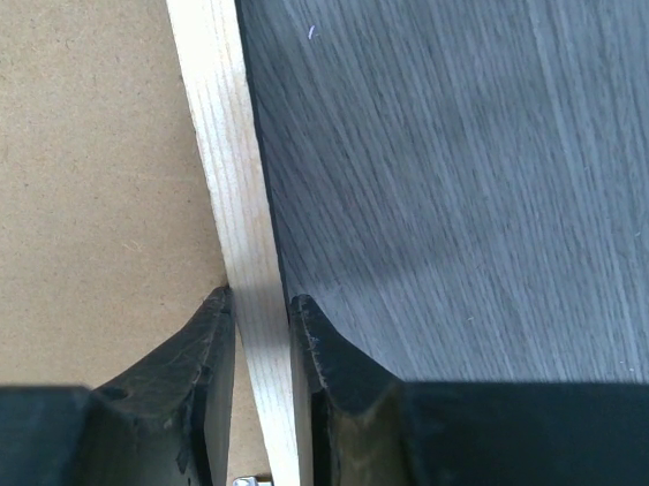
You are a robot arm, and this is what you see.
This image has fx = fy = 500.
Which is at less depth: the spot at (166, 29) or the spot at (160, 332)?
The spot at (166, 29).
How far apart, point to point, are the spot at (627, 304) and the spot at (183, 4)? Roughly is fine. Write numbers in words.
Six inches.
Depth reading at the spot at (336, 177)? Roughly is fine. Write numbers in words.
Six inches.
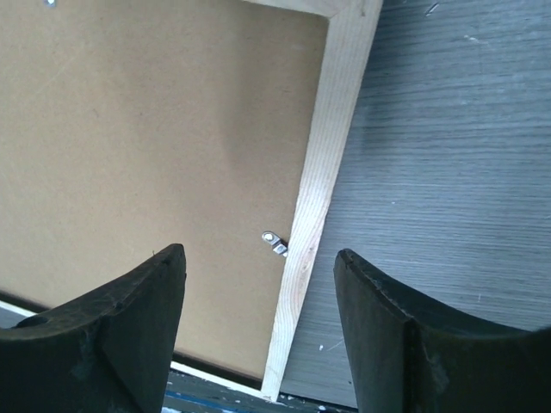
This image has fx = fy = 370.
Which is at less depth: the spot at (364, 239) or the spot at (534, 120)?
The spot at (534, 120).
How far apart, point to point, are the spot at (337, 166) and the spot at (523, 41)? Roughly is fine. Write numbers in words.
Three inches.
Depth reading at the spot at (337, 166)? Roughly is fine. Write numbers in words.
Seven inches.
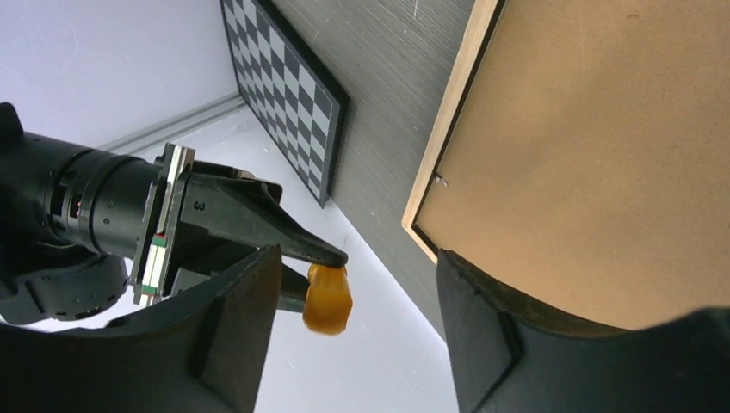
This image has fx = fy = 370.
Which is at less depth: the spot at (707, 264) or the spot at (81, 114)?
The spot at (707, 264).
How far apart, point to point, are the spot at (189, 64) and the spot at (40, 129)? Roughly is fine. Write numbers in words.
Ten inches.
Depth reading at the spot at (677, 118)? Roughly is fine. Write numbers in words.
Seven inches.
